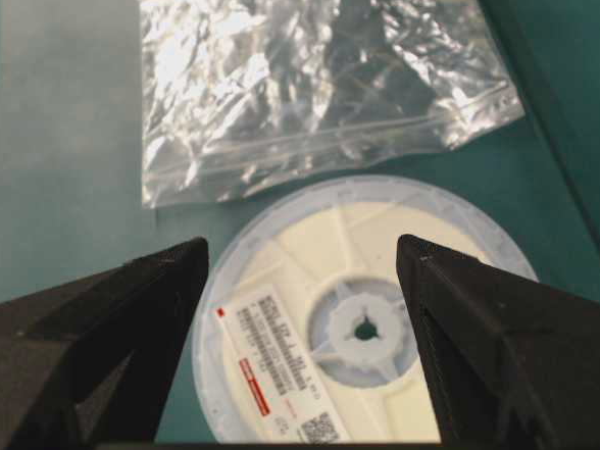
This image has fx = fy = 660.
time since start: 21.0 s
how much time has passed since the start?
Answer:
21.0 seconds have passed since the start.
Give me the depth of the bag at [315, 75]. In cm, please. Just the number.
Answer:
40.5
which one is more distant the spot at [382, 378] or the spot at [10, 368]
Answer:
spot at [382, 378]
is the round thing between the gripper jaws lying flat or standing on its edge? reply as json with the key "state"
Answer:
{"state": "lying flat"}
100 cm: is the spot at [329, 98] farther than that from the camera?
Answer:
no
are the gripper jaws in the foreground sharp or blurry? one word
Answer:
blurry
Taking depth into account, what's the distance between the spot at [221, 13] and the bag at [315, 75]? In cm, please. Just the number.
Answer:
8.7
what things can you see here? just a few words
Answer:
plastic reel with label, clear plastic bag, dark gripper jaws
